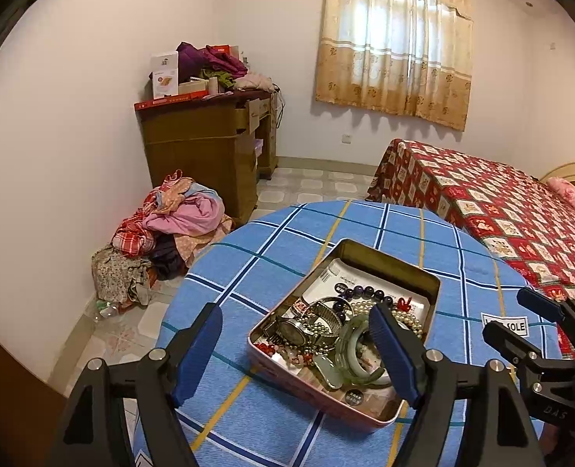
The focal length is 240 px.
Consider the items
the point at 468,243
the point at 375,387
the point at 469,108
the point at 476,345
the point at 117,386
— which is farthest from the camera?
the point at 469,108

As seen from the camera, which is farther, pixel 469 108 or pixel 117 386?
pixel 469 108

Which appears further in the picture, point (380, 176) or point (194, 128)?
point (380, 176)

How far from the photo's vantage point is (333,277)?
31.6 centimetres

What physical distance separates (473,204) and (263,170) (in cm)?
173.1

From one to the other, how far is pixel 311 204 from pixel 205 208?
0.788m

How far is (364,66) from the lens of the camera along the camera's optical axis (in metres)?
1.599

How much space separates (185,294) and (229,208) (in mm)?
1085

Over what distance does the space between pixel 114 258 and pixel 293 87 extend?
1927mm

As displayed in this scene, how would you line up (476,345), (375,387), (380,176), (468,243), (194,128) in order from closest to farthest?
(375,387) → (476,345) → (468,243) → (194,128) → (380,176)

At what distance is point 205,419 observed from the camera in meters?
0.151

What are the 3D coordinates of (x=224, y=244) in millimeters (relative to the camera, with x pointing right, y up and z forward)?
(-96, -16, 356)

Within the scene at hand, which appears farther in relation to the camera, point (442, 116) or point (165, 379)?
point (442, 116)

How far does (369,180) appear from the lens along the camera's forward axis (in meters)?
2.154

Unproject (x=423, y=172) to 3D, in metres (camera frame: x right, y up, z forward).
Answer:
(0.546, 0.253, 0.825)

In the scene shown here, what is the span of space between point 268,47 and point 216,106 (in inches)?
49.56

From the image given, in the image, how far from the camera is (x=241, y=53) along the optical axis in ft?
5.064

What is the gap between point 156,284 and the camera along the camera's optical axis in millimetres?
1049

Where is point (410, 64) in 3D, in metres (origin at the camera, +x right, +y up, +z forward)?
(1.060, 1.506, 1.488)

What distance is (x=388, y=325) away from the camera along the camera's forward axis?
8.9cm

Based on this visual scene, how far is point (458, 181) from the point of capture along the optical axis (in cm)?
69.7

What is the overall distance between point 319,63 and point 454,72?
127.2 cm

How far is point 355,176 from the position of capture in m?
2.222
